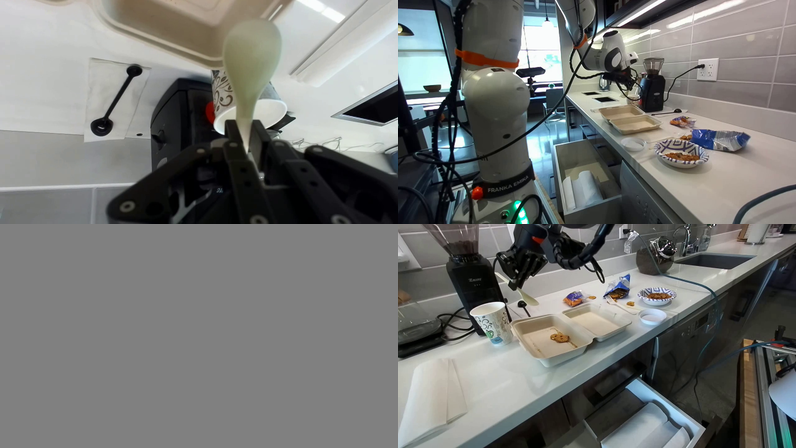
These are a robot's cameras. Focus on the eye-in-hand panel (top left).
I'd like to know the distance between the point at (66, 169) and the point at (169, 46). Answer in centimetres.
36.2 cm.
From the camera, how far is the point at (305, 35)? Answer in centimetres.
32.8 cm.
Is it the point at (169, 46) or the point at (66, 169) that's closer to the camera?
The point at (169, 46).
